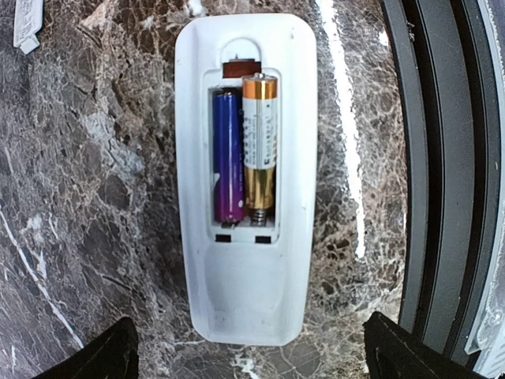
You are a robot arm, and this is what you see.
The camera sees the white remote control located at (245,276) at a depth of 0.093 meters.
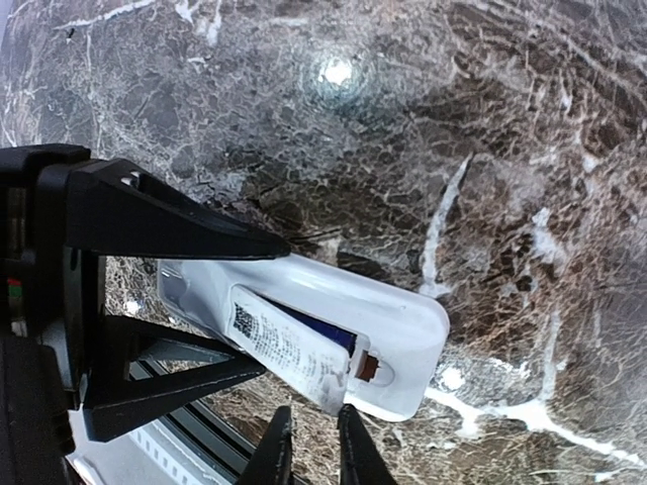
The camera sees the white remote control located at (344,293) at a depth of 0.111 meters.
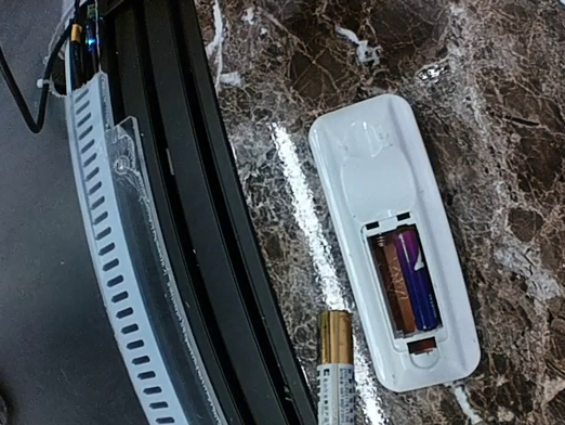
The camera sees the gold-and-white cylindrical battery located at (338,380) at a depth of 0.092 meters.
